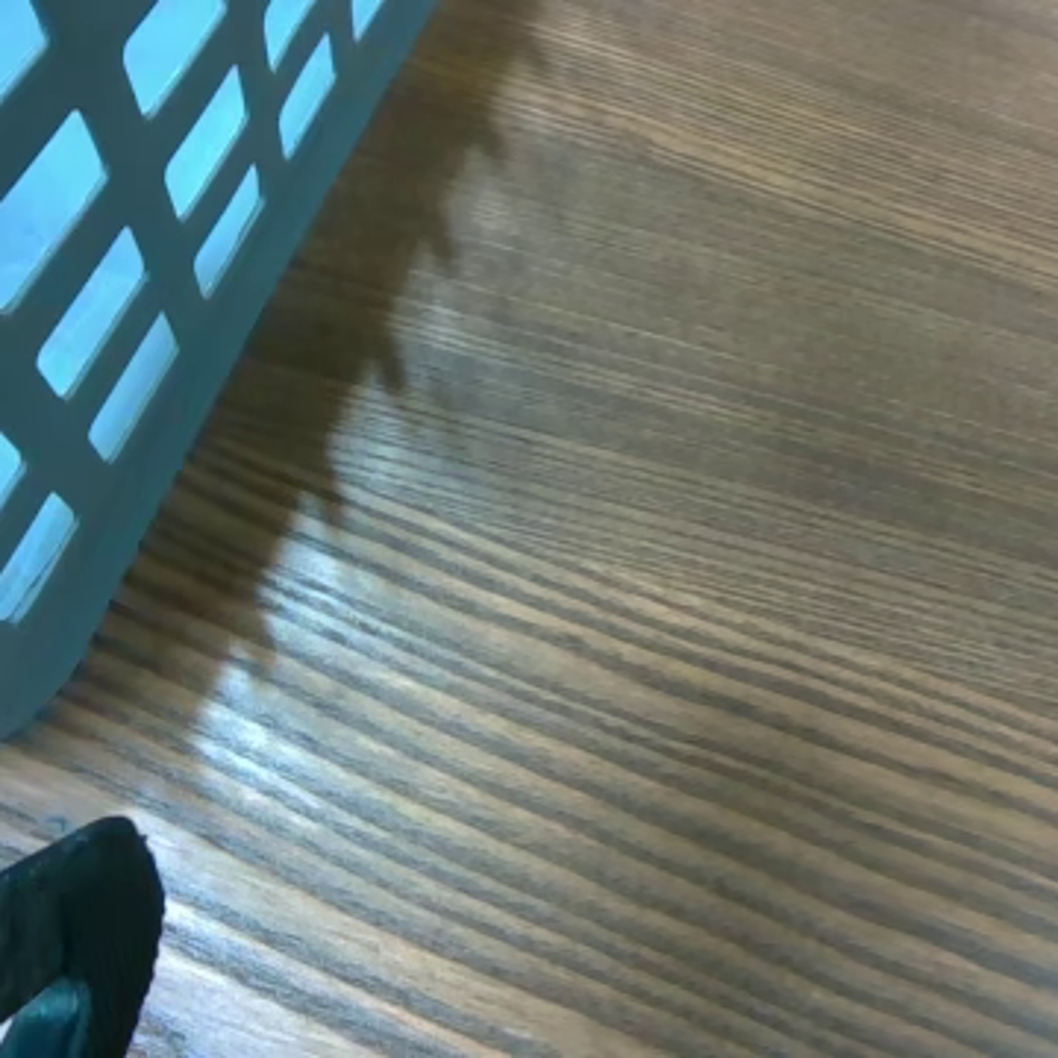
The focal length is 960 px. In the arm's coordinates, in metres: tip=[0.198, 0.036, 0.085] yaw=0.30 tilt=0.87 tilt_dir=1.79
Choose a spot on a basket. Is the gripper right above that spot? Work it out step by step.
Basket: pixel (22, 142)
Where the gripper would land: (596, 907)
Gap right in the picture ≈ -0.077 m
Gap up in the picture ≈ 0.080 m
Picture right, in the arm's axes = (cos(yaw), sin(yaw)) = (cos(0.30), sin(0.30)) = (0.955, 0.296)
Picture up, in the arm's axes = (-sin(yaw), cos(yaw)) = (-0.296, 0.955)
Move = gap right × picture right + gap up × picture up = -0.077 × (0.955, 0.296) + 0.080 × (-0.296, 0.955) = (-0.097, 0.054) m
New position = tip + move = (0.198, 0.036) + (-0.097, 0.054) = (0.101, 0.090) m
Length of the move = √((-0.097)² + 0.054²) = 0.111 m
Lined up (within 0.02 m)? 0.111 ≥ 0.02, so no
